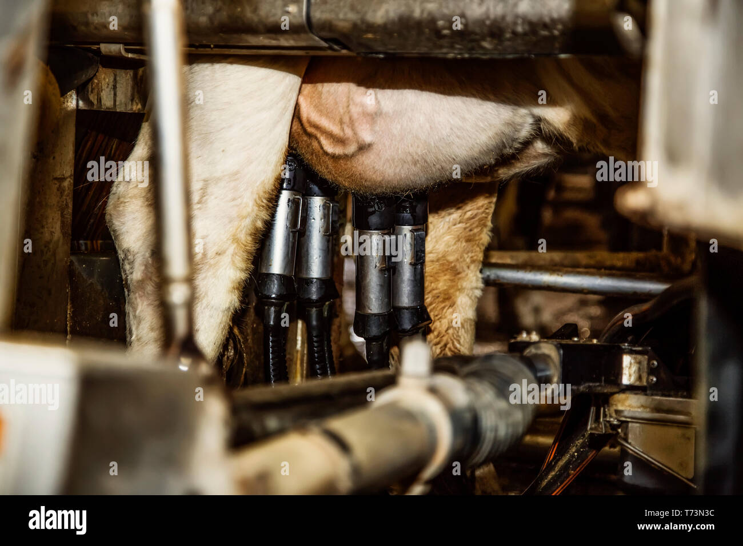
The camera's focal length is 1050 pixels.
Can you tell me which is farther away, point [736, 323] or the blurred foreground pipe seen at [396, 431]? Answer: Point [736, 323].
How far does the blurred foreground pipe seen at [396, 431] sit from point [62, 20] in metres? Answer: Roughly 1.05 m.
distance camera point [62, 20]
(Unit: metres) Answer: Roughly 1.86 m.
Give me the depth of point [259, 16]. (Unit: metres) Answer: Roughly 1.68 m.
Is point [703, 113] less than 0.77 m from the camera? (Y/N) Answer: N.
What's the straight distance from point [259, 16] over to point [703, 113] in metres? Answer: Roughly 0.75 m.
